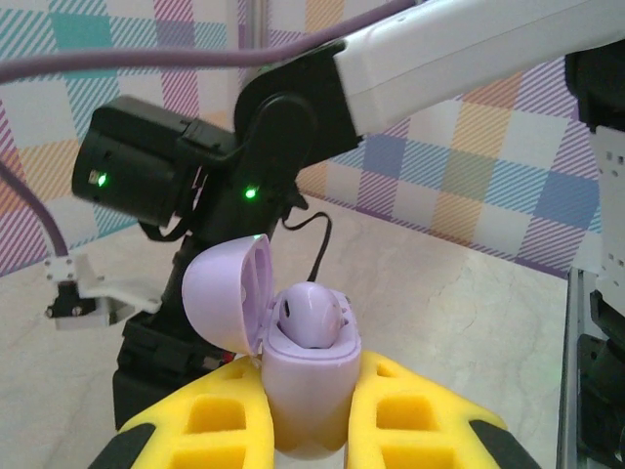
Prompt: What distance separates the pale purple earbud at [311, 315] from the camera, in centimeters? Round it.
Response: It's about 7 cm away.

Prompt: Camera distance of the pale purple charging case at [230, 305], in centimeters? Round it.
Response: The pale purple charging case at [230, 305] sits about 7 cm away.

